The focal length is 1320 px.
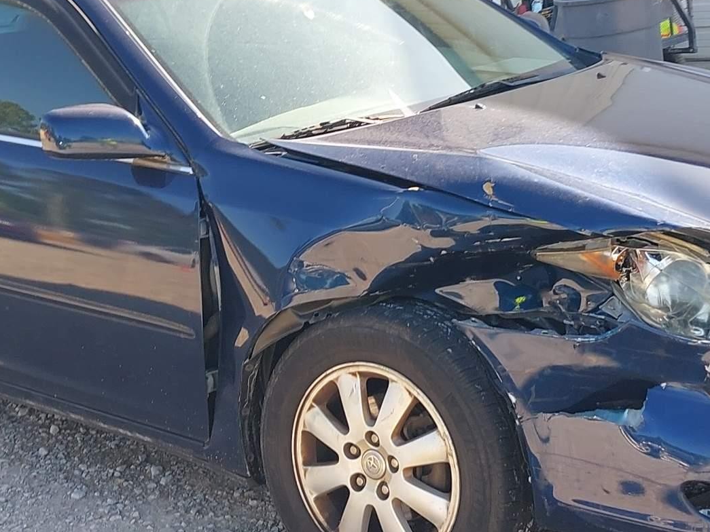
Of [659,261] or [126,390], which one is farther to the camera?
[126,390]

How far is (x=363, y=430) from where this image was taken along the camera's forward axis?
302 cm

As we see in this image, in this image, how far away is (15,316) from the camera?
12.4ft

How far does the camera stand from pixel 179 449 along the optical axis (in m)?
3.47

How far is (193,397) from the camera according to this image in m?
3.35

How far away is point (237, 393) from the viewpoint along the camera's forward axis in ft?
10.7

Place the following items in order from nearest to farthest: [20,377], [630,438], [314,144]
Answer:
[630,438]
[314,144]
[20,377]

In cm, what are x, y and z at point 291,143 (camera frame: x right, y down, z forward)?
(-16, -30, 325)

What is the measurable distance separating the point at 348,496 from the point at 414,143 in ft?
2.77

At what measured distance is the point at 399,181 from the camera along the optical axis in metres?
2.98

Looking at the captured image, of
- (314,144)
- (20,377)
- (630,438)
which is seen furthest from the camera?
(20,377)

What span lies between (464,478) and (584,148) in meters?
0.84

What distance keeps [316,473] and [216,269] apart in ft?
1.80

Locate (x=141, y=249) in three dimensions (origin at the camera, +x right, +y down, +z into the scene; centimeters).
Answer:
(-54, -4, 334)

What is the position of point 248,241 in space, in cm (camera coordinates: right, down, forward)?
(-25, -6, 315)

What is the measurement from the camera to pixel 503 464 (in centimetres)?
281

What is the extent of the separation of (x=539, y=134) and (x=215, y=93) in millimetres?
855

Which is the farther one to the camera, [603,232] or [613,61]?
[613,61]

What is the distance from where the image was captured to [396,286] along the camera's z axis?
2.95 metres

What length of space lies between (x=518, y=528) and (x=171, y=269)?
1.06 m

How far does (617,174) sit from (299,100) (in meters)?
0.95

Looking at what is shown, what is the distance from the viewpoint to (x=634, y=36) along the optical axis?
689 centimetres
